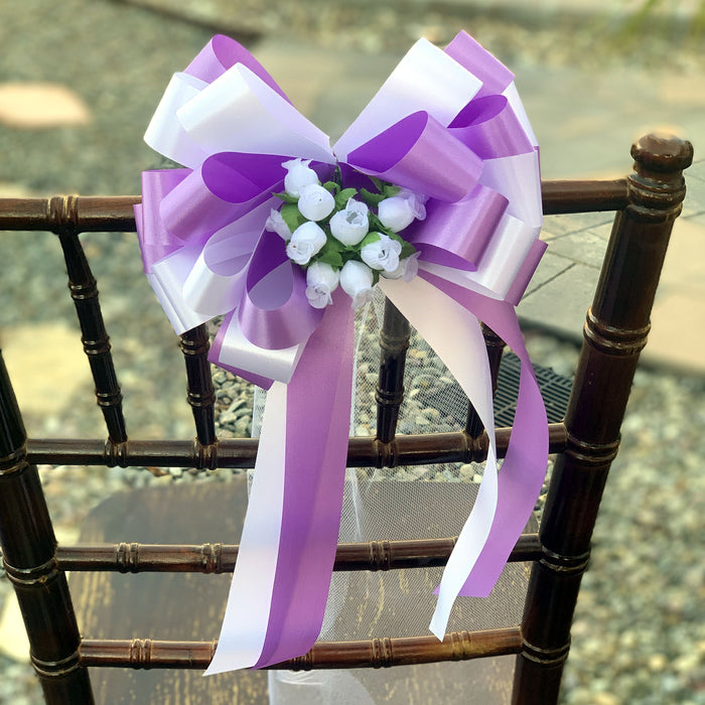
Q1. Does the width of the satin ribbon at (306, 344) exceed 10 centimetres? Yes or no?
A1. yes

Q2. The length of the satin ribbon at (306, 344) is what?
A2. 35 centimetres

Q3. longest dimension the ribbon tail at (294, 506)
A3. 23 centimetres

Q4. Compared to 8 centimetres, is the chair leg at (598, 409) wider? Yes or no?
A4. no

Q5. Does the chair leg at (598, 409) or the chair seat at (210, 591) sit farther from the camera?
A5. the chair seat

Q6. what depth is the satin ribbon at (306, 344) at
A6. 86 centimetres

